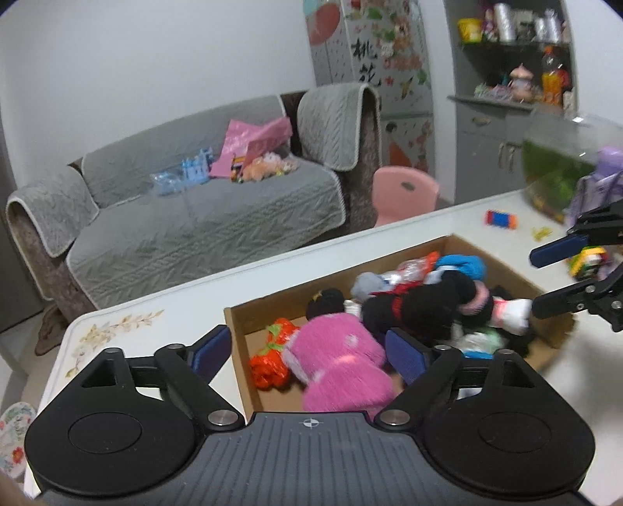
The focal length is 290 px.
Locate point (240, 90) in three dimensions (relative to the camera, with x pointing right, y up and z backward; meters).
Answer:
(-0.389, 0.975, -1.377)

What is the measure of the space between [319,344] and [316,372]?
0.084ft

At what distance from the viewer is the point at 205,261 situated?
3.445 feet

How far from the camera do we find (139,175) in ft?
4.156

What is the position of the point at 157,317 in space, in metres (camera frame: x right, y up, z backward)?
(-0.229, -0.077, -0.388)

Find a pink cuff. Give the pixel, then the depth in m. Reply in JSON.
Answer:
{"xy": [479, 298], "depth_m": 0.227}

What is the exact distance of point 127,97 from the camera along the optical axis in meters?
1.156

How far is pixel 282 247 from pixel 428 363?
1.056m

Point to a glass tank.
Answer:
[557,171]

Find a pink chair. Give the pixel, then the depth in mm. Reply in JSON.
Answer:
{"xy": [405, 190], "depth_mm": 840}

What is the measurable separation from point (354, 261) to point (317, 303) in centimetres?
17.8

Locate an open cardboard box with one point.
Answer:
(235, 323)

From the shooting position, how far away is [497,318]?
0.776 ft

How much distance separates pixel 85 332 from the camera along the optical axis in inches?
14.43

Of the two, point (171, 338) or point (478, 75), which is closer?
point (171, 338)

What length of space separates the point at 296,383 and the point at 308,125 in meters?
1.242

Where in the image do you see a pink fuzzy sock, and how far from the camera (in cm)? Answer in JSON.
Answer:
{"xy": [338, 361], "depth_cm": 20.5}

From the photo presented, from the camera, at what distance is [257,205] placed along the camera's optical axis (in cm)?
103.0

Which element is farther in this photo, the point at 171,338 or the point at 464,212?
the point at 464,212

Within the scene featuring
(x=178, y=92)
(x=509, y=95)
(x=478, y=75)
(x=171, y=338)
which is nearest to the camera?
(x=171, y=338)

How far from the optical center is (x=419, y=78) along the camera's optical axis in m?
1.198

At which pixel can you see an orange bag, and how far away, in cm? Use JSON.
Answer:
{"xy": [268, 361], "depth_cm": 25.8}

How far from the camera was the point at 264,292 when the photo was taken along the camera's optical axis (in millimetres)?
408
